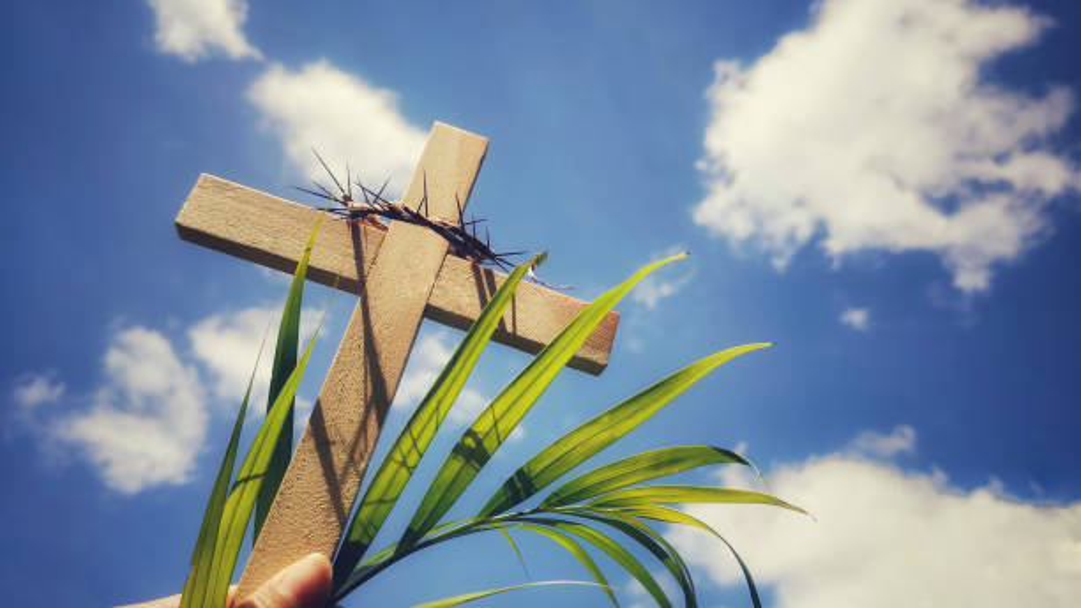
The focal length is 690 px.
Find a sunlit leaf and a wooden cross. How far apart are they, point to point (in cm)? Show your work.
Sunlit leaf: at (423, 430), depth ≈ 26.4 cm
Wooden cross: at (375, 324), depth ≈ 30.8 cm
Gap across the image ≈ 4.9 cm
Depth gap = 30.8 − 26.4 = 4.4 cm
Straight-line distance = √(gap across the image² + depth gap²) = √(4.9² + 4.4²) = 6.6 cm
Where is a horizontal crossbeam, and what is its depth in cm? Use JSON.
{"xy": [357, 251], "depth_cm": 33.1}
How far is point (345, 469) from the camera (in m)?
0.278
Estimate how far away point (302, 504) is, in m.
0.270
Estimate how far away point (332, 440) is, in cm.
28.3
